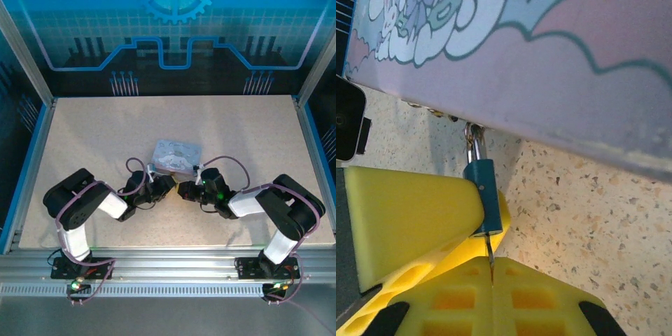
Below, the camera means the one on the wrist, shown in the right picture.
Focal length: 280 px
Tell me whether the point at (381, 98) is closer to the camera than the key at (488, 254). Write 1 for yes and 0 for no.
=> 0
Estimate the distance between the camera and the point at (561, 212). Give it in m. A rough figure will do. Answer in a sentence.
=> I'd estimate 0.12 metres.
How far off is the key at (488, 254) from the point at (561, 212) in m? A rough figure will do. Tell me briefly.
=> Looks like 0.04 metres.
For the point at (576, 300) and the point at (596, 269), which is farther from the camera? Tell me briefly.
=> the point at (596, 269)
Quick one: depth of the point at (344, 248) in m? A rough figure will do. Answer in a sentence.
=> It's roughly 0.07 metres from the lens.
